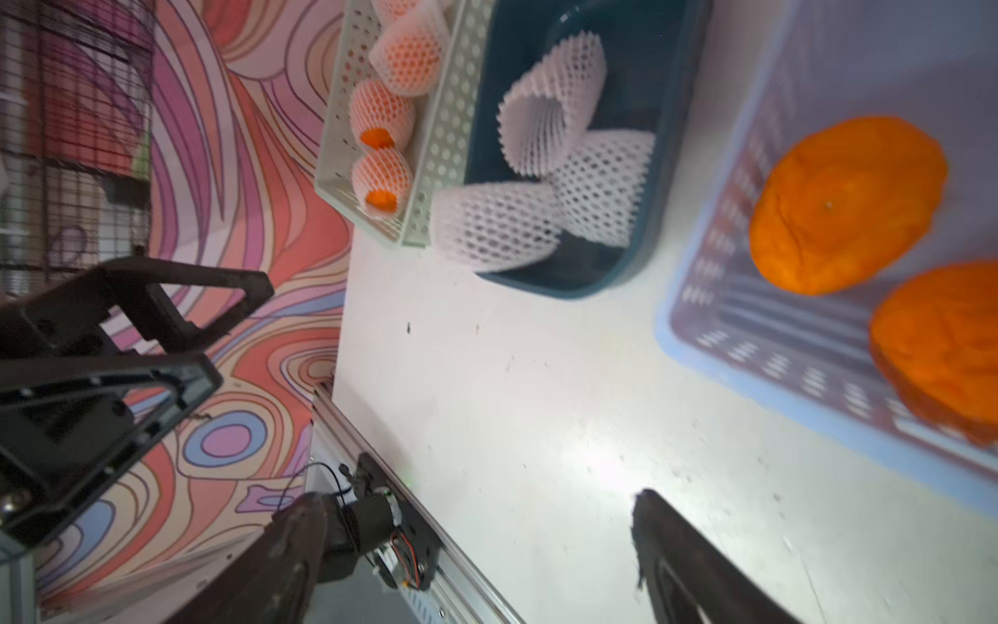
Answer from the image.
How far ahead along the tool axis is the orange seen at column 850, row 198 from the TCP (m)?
Close to 0.101 meters.
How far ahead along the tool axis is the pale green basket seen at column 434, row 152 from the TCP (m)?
Close to 0.308 meters.
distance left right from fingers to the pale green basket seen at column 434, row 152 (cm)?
My estimate is 5.0 centimeters left.
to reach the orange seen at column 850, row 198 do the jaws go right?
Yes
